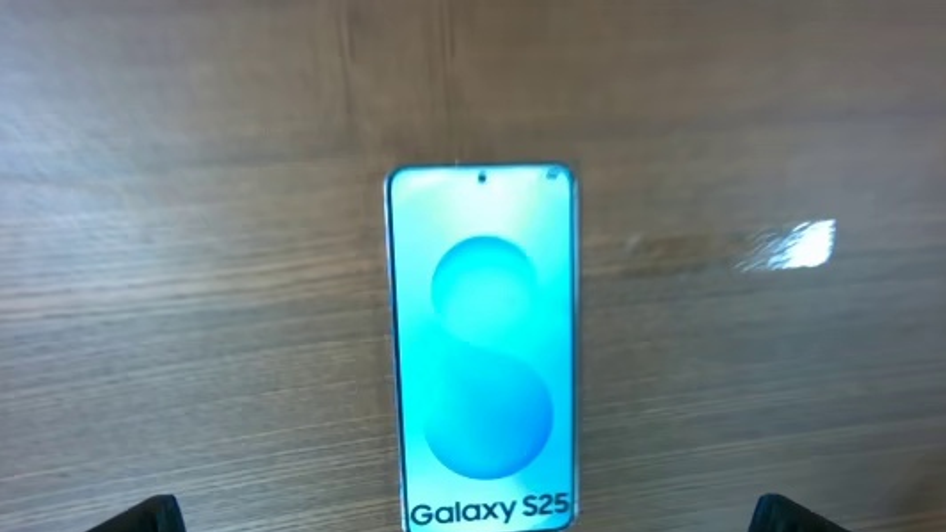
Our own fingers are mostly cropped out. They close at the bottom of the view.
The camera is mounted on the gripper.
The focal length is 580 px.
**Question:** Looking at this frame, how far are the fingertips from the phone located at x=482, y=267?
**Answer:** 5.0 inches in a straight line.

